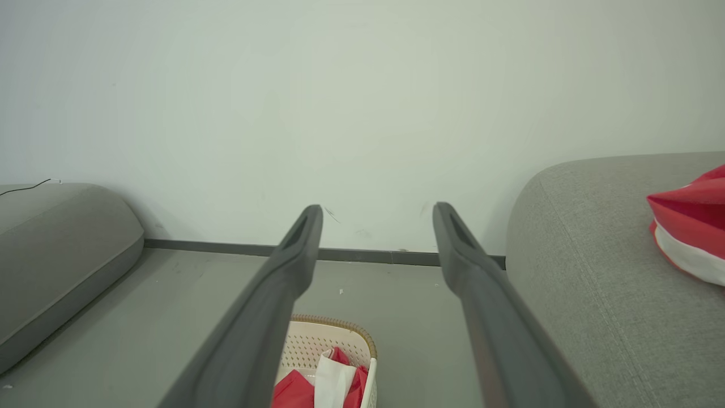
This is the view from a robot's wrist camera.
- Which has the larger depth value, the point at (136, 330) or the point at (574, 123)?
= point at (136, 330)
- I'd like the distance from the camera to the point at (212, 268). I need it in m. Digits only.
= 0.914
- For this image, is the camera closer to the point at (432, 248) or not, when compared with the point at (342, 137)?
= no
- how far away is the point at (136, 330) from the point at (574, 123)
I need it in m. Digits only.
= 1.116
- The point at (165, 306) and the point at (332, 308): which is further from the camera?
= point at (165, 306)
